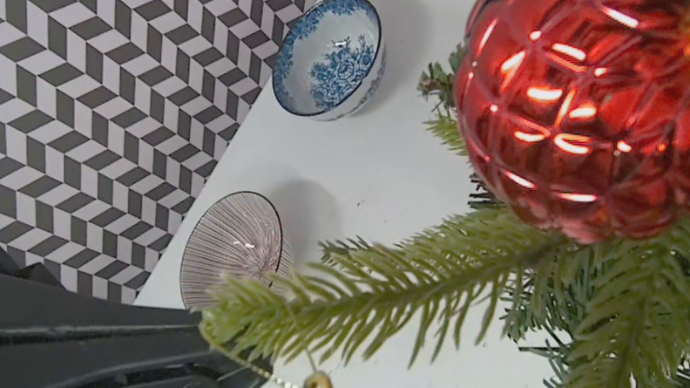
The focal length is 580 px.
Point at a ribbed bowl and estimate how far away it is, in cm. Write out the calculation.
Pixel: (233, 248)
Opposite edges: (178, 271), (280, 219)
Apparent size = √((280 - 178)² + (271 - 219)²) = 114 px
Real size ≈ 11.5 cm
Depth = focal length · real size / apparent size = 580 · 11.5 / 114 = 58.5 cm
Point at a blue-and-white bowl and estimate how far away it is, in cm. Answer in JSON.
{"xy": [329, 58], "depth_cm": 63.3}
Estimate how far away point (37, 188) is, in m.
0.626
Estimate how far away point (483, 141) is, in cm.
11.5
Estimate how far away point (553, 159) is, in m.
0.104
